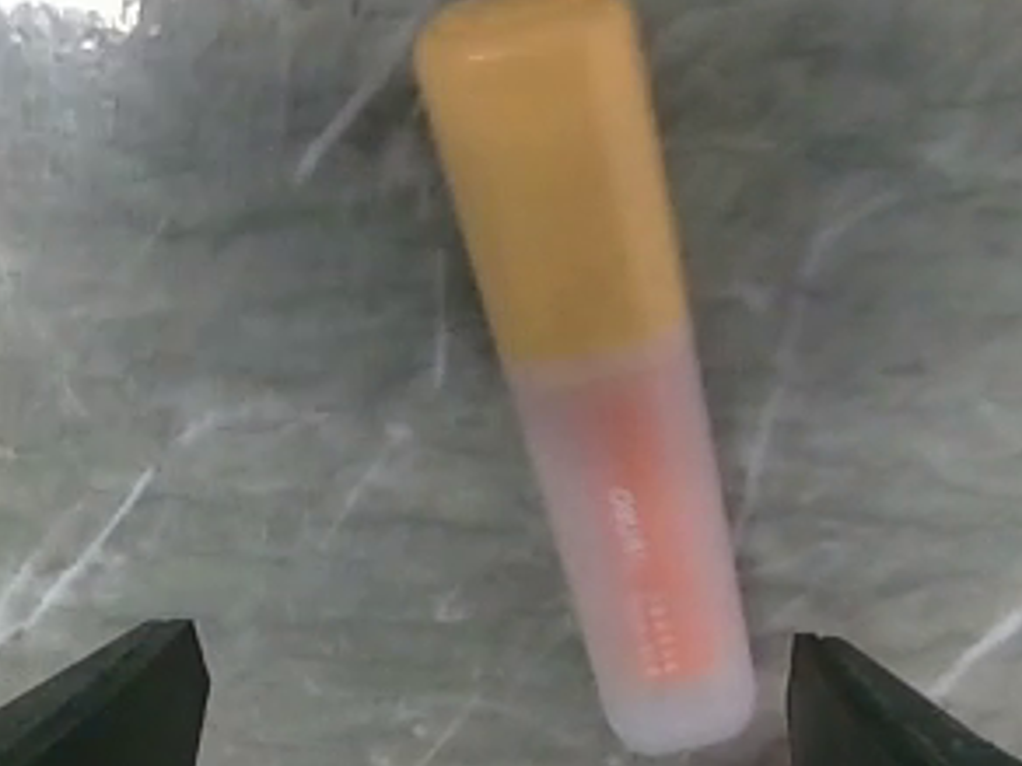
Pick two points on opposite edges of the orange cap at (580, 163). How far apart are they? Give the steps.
Real size ≈ 2.3 cm
Opposite edges: (453, 191), (658, 147)
Size in pixels = √((658 − 453)² + (191 − 147)²) = 210 px
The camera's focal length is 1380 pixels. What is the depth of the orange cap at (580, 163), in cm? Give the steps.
Distance = focal length × real size ÷ size in pixels = 1380 × 2.3 ÷ 210 = 15.1 cm
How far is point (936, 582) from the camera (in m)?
0.213
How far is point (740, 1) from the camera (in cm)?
15.8
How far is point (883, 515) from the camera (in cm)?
20.5
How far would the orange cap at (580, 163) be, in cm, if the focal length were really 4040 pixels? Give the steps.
Distance = focal length × real size ÷ size in pixels = 4040 × 2.3 ÷ 210 = 44.2 cm
